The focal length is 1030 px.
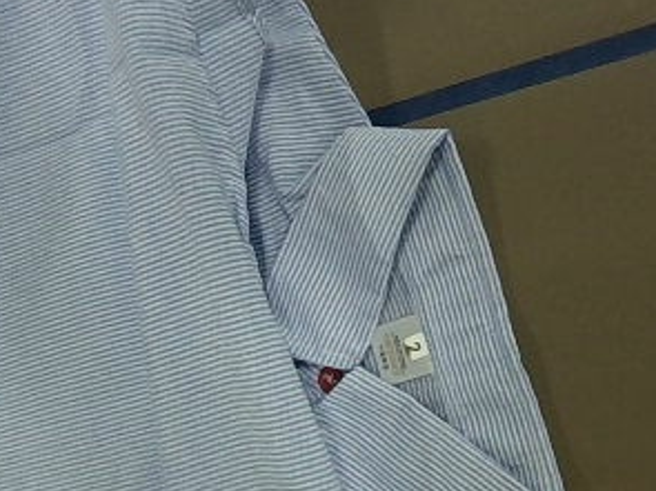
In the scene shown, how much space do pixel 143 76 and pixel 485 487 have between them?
8.76 inches

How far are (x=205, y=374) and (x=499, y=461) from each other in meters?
0.126

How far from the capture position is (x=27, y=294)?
0.478 m

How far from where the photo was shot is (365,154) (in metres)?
0.428

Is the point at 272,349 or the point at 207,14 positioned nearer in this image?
the point at 272,349

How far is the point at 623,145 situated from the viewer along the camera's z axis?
1.330ft

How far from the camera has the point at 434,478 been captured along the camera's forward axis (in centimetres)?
41.0

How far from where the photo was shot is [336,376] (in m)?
0.432

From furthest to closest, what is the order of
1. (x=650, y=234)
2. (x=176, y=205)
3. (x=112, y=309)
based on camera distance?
(x=112, y=309) → (x=176, y=205) → (x=650, y=234)

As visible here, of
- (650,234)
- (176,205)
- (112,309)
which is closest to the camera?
(650,234)

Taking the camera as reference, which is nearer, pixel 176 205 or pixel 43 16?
pixel 176 205

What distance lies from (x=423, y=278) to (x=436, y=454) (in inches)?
2.86

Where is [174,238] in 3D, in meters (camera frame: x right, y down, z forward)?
(-0.064, -0.002, 0.432)

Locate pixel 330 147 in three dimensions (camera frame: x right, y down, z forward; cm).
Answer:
(0.1, -4.1, 43.5)

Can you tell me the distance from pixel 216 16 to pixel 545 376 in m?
0.204

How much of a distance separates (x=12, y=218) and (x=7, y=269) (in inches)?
0.93

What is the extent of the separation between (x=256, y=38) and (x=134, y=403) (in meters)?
0.168

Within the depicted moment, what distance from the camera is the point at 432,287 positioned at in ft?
1.393

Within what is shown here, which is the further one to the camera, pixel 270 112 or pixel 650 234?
pixel 270 112

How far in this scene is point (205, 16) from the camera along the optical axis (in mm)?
446

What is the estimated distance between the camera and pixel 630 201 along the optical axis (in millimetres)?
403

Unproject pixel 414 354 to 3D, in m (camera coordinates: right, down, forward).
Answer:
(0.036, 0.045, 0.425)

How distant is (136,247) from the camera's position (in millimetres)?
444
